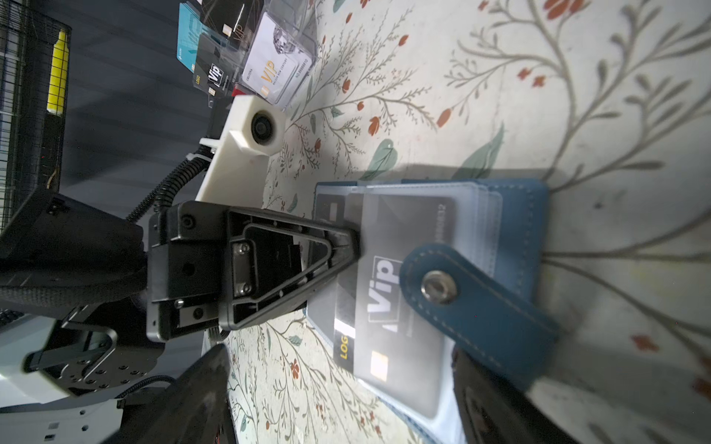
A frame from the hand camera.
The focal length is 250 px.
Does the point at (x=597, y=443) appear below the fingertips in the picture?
yes
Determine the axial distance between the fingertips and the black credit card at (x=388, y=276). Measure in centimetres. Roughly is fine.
3cm
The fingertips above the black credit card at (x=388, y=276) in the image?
no
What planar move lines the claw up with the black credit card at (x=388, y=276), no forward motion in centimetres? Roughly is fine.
2cm right, 1cm up
